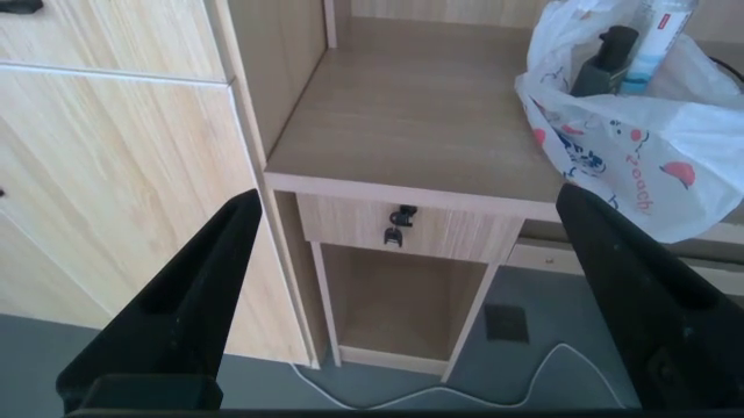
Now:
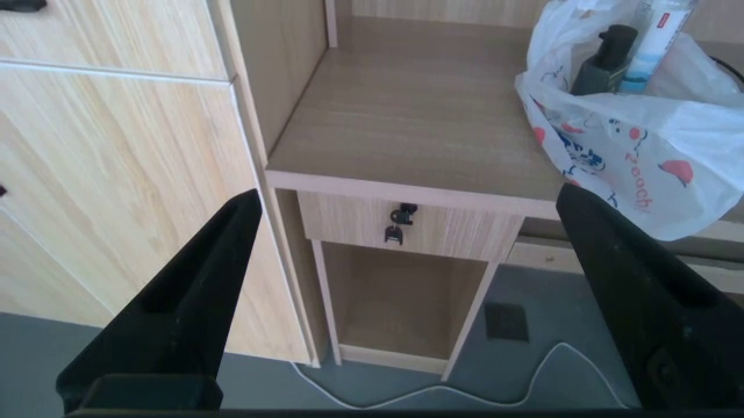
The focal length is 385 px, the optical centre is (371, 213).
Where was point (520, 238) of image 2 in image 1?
[520, 240]
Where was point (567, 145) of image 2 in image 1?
[568, 147]
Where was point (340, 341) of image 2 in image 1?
[339, 343]
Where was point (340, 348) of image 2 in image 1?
[339, 350]
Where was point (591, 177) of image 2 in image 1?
[591, 178]
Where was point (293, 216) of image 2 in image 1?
[292, 218]
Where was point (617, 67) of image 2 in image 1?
[618, 69]
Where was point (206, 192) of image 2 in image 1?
[205, 194]
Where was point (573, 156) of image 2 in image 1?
[574, 157]
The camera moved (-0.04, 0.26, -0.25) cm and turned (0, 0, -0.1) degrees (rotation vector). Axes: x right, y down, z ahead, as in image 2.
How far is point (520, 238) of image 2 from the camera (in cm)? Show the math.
In image 1: (520, 240)
Lens distortion: small
Corrected for the turn = (520, 240) rotated by (0, 0, 0.1) degrees = (520, 240)
Shift in y = 240 − 238 = 2 px, too small to triangulate
Depth ≈ 52.8 cm
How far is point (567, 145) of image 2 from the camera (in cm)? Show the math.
In image 1: (568, 147)
Lens distortion: small
Corrected for the turn = (568, 147) rotated by (0, 0, 0.1) degrees = (568, 147)
Shift in y = 147 − 145 = 2 px, too small to triangulate
Depth ≈ 46.7 cm
